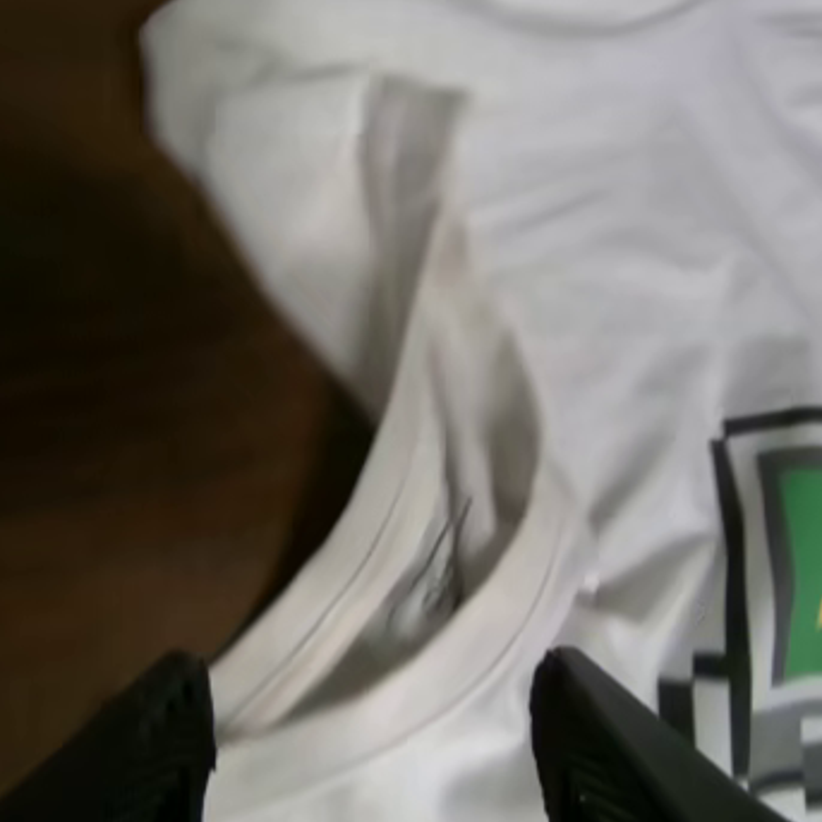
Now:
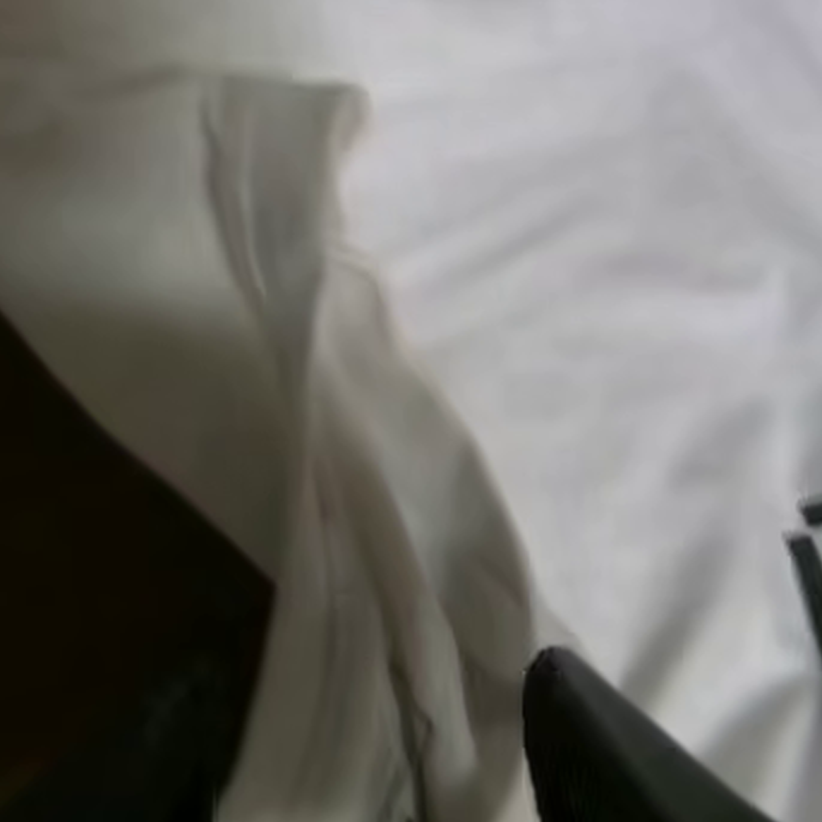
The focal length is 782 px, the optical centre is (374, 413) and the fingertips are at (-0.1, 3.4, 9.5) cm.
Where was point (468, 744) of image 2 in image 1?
[489, 521]
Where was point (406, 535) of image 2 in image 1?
[464, 392]
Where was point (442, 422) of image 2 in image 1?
[491, 323]
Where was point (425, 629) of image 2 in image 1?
[470, 449]
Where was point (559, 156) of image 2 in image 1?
[588, 156]
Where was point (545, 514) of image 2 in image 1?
[551, 396]
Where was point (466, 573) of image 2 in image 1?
[497, 423]
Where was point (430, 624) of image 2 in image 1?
[473, 446]
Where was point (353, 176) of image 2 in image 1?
[460, 151]
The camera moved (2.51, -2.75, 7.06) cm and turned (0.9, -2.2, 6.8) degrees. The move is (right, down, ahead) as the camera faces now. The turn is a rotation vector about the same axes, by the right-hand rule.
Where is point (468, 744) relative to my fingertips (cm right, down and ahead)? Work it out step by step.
Same point in image 1: (489, 521)
Lens distortion: small
Without the rotation = (489, 521) rotated by (-0.9, 2.2, -6.8) degrees = (533, 518)
Parallax in y = 518 - 744 = -226 px
Pixels from centre = 518 - 413 = 105 px
Depth = (focal length × move down - pixels from centre × move ahead) / parallax = (782 × (-2.75) - 105 × 7.06) / (-226) = (-2150.5 - 741.3) / (-226) = -2891.8 / (-226) = 12.8 cm
Right of the camera = (x - centre x) × depth / focal length = (468 - 374) × 12.8 / 782 = 1.5 cm
Down from the camera = (y - centre y) × depth / focal length = (744 - 413) × 12.8 / 782 = 5.4 cm
From the fingertips = (right, down, depth) - fingertips = (1.5, 5.4, 12.8) - (-0.1, 3.4, 9.5) = (1.6, 2.0, 3.3) cm
Would the fingertips close on that exact spot? no
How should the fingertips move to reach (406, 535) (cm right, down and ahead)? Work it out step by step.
Same point in image 1: (464, 392)
Lens distortion: small
Without the rotation = (464, 392) rotated by (-0.9, 2.2, -6.8) degrees = (492, 392)
Parallax in y = 392 - 535 = -143 px
Pixels from centre = 392 - 413 = -21 px
Depth = (focal length × move down - pixels from centre × move ahead) / parallax = (782 × (-2.75) - (-21) × 7.06) / (-143) = (-2150.5 - (-148.26)) / (-143) = -2002.24 / (-143) = 14.0 cm
Right of the camera = (x - centre x) × depth / focal length = (406 - 374) × 14.0 / 782 = 0.6 cm
Down from the camera = (y - centre y) × depth / focal length = (535 - 413) × 14.0 / 782 = 2.2 cm
From the fingertips = (right, down, depth) - fingertips = (0.6, 2.2, 14.0) - (-0.1, 3.4, 9.5) = (0.7, -1.2, 4.5) cm
Would the fingertips close on that exact spot? no
